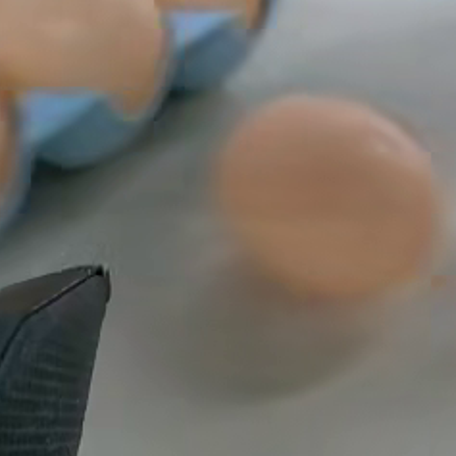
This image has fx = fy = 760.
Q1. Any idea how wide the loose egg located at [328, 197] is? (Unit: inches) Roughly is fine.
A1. 2 inches

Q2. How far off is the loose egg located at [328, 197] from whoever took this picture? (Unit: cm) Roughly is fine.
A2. 14 centimetres

